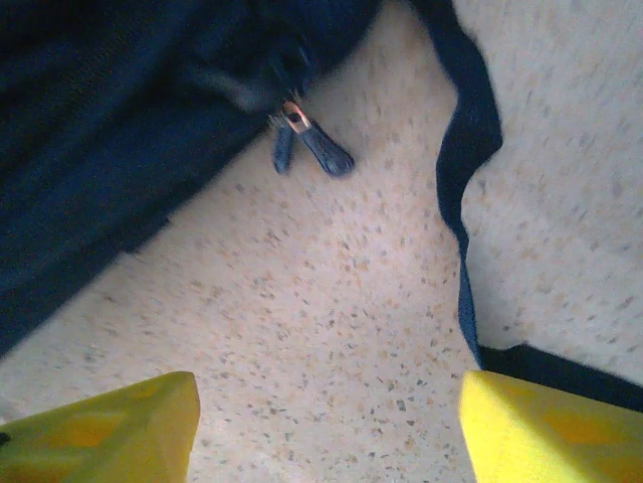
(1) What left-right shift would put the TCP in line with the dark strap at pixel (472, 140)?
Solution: right by 5.7 centimeters
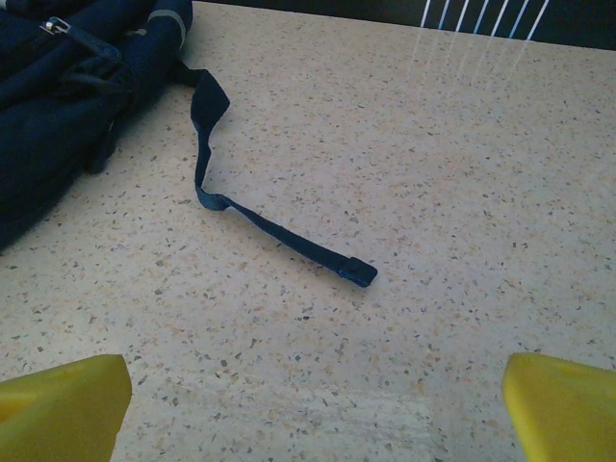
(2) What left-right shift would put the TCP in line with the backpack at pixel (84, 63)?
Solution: left by 13.3 centimeters
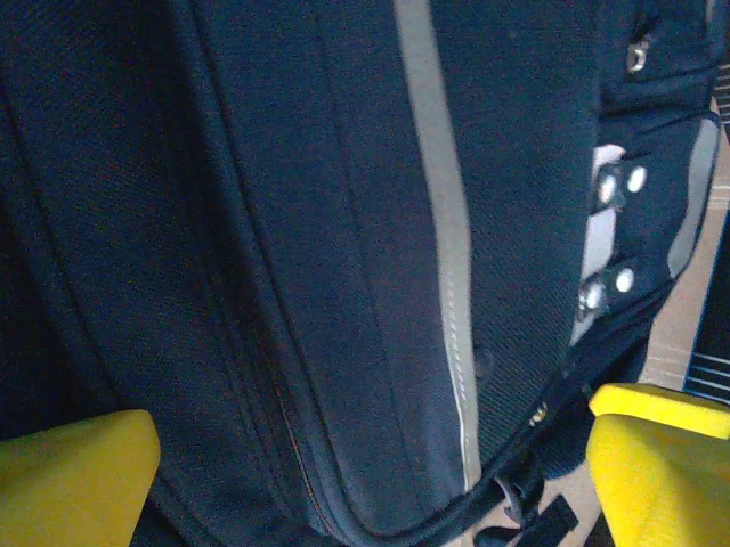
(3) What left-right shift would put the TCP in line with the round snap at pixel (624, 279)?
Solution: right by 14.7 centimeters
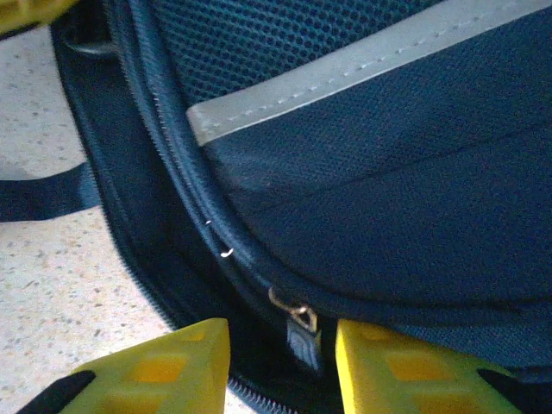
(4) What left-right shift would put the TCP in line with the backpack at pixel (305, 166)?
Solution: right by 0.6 centimeters
